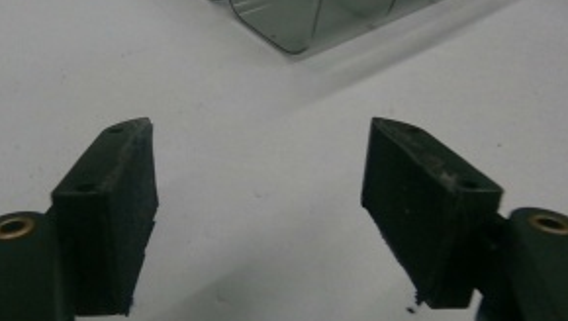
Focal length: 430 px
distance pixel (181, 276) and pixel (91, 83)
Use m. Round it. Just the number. 0.10
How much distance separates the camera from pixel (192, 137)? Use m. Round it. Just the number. 0.16
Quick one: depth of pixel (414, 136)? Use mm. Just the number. 100
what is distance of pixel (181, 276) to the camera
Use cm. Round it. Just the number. 12
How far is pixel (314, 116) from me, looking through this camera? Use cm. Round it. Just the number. 18
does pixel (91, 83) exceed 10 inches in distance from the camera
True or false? false
